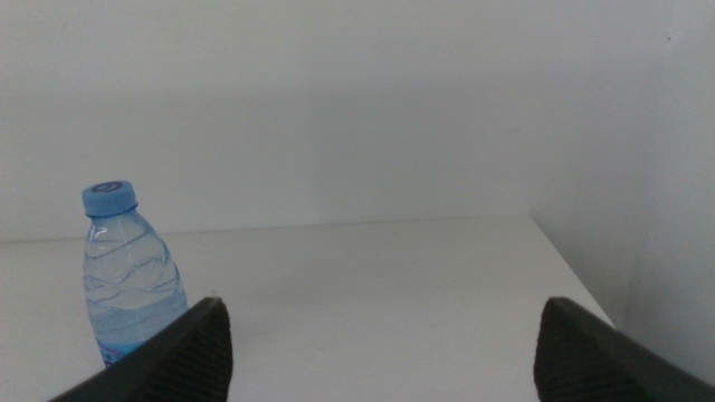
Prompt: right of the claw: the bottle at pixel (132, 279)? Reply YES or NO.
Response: NO

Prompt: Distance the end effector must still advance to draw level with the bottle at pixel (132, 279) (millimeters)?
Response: About 198 mm, forward only.

